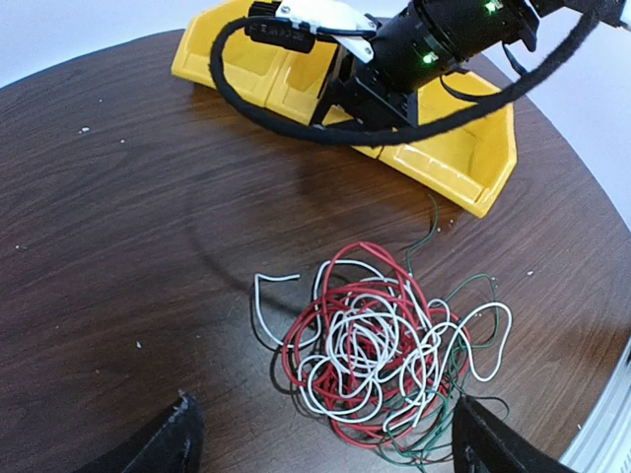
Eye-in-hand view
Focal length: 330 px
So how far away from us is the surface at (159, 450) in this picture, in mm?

65 millimeters

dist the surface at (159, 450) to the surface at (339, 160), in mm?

300 millimeters

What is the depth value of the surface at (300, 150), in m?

0.320 meters

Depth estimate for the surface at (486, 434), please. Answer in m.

0.069 meters

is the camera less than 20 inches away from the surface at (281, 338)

Yes

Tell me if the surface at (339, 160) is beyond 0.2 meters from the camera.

Yes

